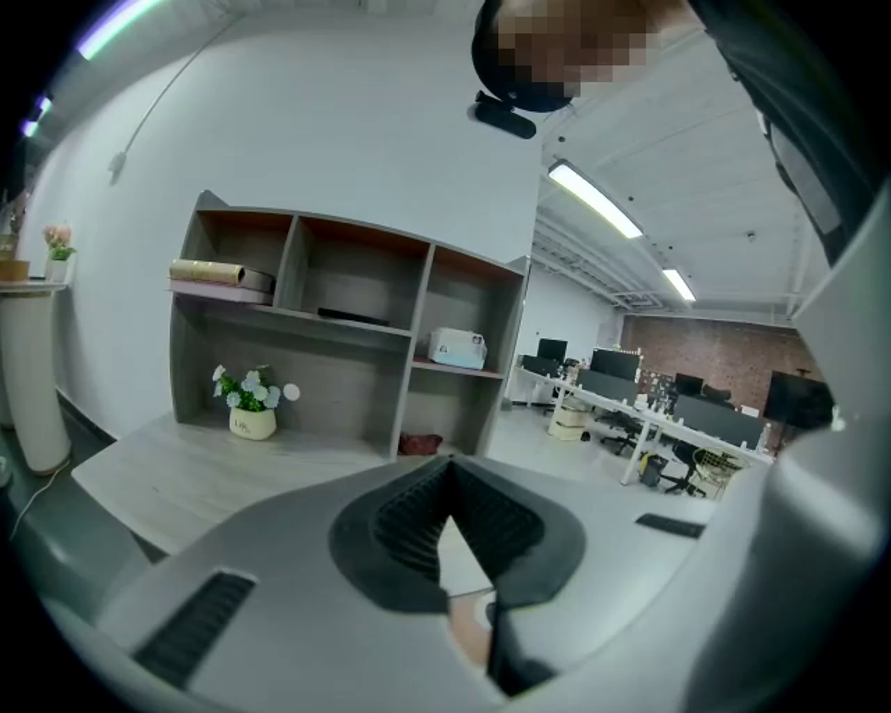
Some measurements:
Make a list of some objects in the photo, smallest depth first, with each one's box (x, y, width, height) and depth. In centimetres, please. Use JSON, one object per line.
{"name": "gray wooden shelf", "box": [170, 191, 359, 267], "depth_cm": 50.2}
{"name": "white box", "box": [427, 327, 60, 42], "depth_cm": 50.6}
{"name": "black computer monitor", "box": [590, 350, 49, 32], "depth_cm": 202.6}
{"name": "black office chair", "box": [600, 412, 42, 43], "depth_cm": 230.3}
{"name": "white box", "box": [555, 407, 33, 21], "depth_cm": 246.0}
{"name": "white box", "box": [547, 423, 38, 18], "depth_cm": 248.4}
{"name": "black computer monitor", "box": [537, 338, 31, 25], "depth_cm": 295.5}

